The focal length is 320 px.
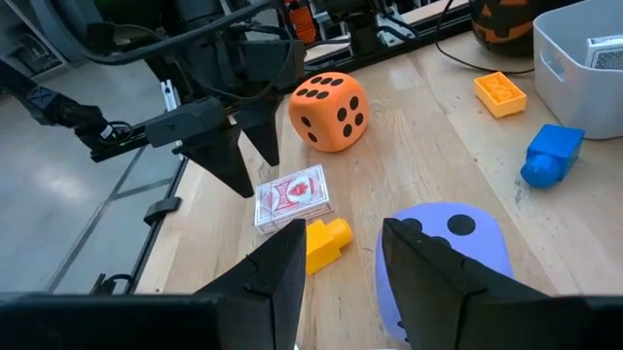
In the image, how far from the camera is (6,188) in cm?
309.9

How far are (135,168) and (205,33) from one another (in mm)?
2567

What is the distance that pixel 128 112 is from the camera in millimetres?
3254

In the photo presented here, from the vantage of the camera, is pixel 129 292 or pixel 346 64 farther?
pixel 346 64

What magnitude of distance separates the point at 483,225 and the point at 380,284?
76mm

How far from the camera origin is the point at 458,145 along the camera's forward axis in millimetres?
358

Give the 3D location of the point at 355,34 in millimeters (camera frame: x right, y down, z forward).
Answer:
(75, -249, 546)

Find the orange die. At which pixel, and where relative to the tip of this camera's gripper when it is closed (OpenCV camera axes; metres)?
(326,112), offset (0.006, -0.097, 0.274)

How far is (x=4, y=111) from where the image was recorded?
13.267ft

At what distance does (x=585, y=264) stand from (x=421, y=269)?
0.784ft

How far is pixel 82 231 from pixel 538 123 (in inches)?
99.01

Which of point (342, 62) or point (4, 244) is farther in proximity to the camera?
point (4, 244)

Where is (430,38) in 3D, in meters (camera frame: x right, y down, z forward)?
(0.205, -0.241, 0.541)

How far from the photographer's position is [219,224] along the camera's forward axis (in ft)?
1.336

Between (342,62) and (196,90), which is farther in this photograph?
(342,62)

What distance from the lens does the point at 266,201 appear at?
0.374m

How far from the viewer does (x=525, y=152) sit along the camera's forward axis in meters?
0.320

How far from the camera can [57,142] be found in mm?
3580
